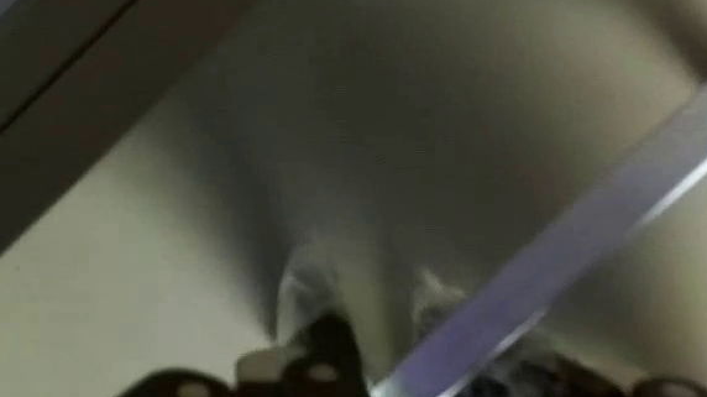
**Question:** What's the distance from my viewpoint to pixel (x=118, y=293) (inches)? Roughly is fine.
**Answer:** 8 in.

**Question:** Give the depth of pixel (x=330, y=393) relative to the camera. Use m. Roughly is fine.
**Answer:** About 0.12 m from the camera.

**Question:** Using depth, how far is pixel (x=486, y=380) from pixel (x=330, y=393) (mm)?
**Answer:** That's roughly 32 mm.

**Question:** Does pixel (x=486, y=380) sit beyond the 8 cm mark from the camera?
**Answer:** Yes.

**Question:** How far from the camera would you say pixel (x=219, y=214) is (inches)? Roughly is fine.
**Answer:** It's about 8 in away.

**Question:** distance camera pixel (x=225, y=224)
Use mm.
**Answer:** 200 mm or so.

